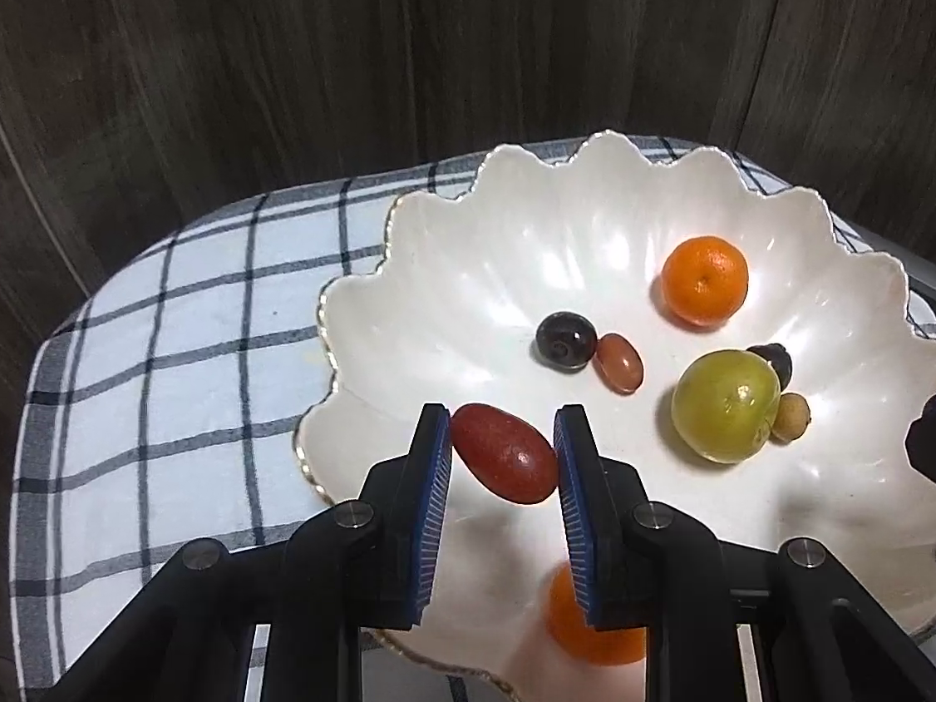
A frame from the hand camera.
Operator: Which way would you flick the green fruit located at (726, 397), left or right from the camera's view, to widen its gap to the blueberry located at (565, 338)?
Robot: right
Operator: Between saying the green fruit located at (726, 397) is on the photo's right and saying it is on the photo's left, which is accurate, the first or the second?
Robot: the first
